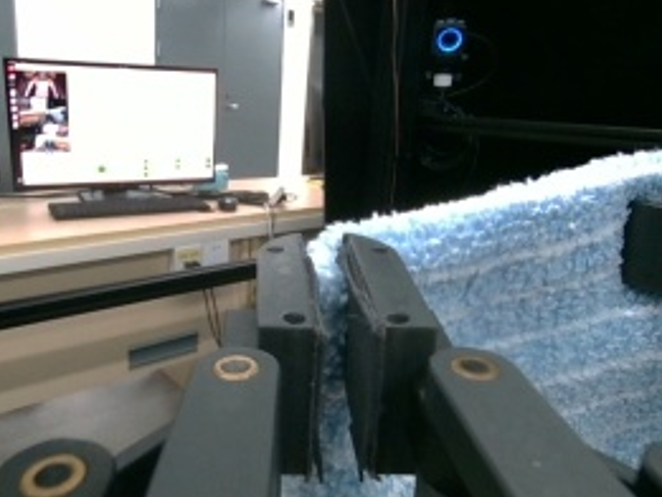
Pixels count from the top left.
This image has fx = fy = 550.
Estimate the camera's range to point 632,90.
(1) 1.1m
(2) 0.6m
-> (1)
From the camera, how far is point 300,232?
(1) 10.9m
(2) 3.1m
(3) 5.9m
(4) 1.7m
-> (4)
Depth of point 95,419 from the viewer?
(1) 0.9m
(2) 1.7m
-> (2)
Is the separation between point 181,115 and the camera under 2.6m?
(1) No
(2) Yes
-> (2)
